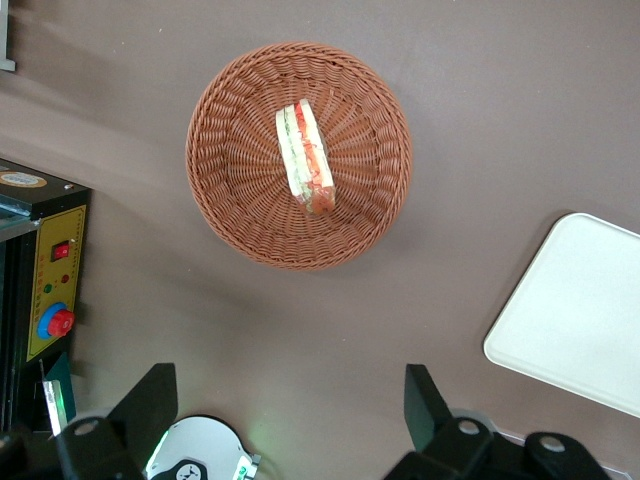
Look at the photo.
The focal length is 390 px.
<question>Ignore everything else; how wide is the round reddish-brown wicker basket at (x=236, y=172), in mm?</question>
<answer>Looks like 292 mm.</answer>
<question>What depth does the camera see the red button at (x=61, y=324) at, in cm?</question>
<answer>I'd estimate 58.7 cm.</answer>
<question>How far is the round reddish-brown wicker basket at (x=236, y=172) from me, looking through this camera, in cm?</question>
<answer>The depth is 55.6 cm.</answer>
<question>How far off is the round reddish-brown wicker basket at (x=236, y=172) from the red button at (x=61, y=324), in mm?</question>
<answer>About 357 mm, straight-line.</answer>
